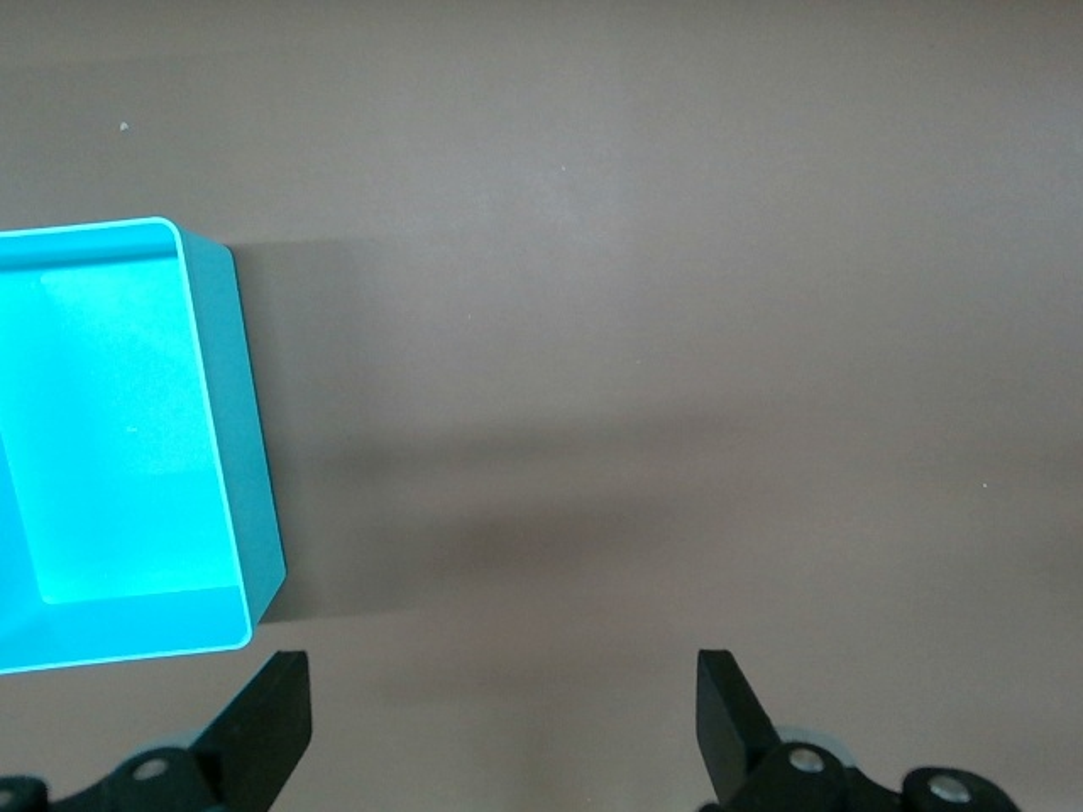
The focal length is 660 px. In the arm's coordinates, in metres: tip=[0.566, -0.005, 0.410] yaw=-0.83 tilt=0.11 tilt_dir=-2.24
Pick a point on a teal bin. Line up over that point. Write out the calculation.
Teal bin: pixel (237, 440)
Spot straight below the gripper: (526, 391)
Gap right in the image ~ -0.227 m
Gap up in the image ~ -0.023 m
Image right, in the arm's axes = (cos(yaw), sin(yaw)) = (cos(-0.83), sin(-0.83)) = (0.675, -0.738)
Image up, in the arm's axes = (-sin(yaw), cos(yaw)) = (0.738, 0.675)
Move = gap right * image right + gap up * image up = -0.227 * (0.675, -0.738) + (-0.023) * (0.738, 0.675) = (-0.170, 0.152) m
New position = tip + move = (0.566, -0.005) + (-0.170, 0.152) = (0.396, 0.147) m
Distance to move = sqrt((-0.170)**2 + 0.152**2) = 0.228 m
Lined up already (within 0.02 m)? 0.228 >= 0.02, so no
